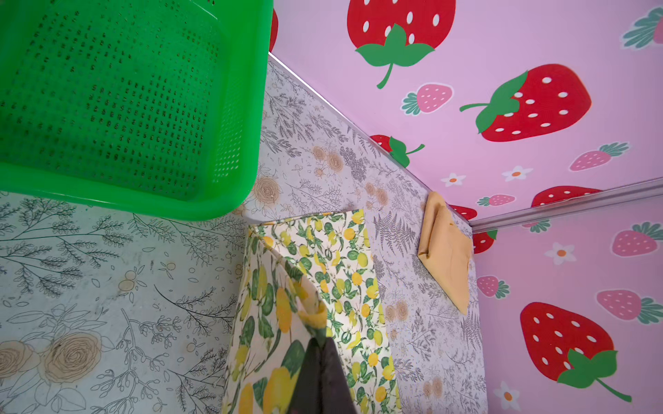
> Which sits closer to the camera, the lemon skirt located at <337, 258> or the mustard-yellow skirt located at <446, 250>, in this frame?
the lemon skirt
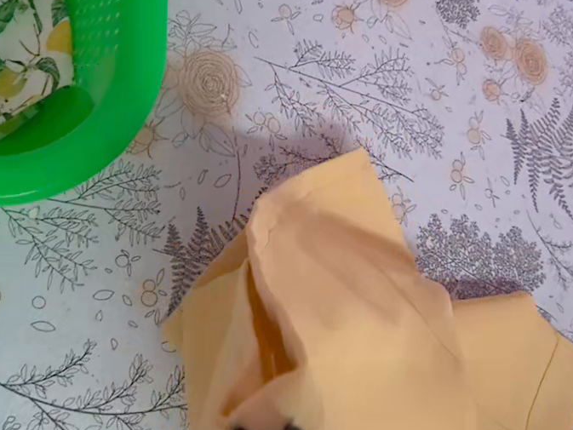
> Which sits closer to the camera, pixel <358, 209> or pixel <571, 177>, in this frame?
pixel <358, 209>
